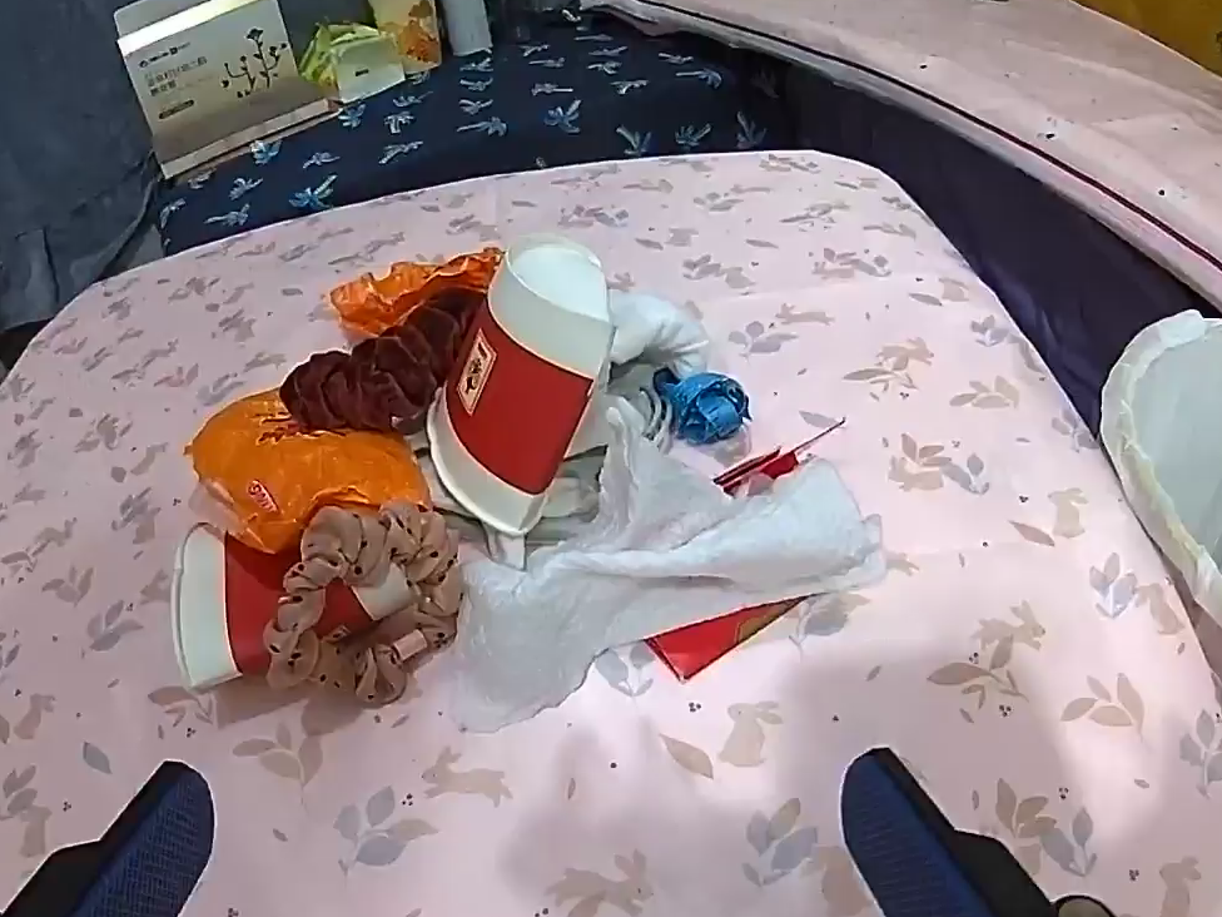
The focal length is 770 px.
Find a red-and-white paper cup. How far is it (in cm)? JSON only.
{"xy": [507, 412], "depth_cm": 25.5}
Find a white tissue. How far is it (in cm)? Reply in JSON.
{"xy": [675, 549], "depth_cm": 22.3}
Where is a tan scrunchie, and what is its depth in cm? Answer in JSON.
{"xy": [354, 549], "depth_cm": 23.5}
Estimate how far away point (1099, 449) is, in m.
0.269
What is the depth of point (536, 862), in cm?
21.6
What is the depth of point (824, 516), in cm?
22.0
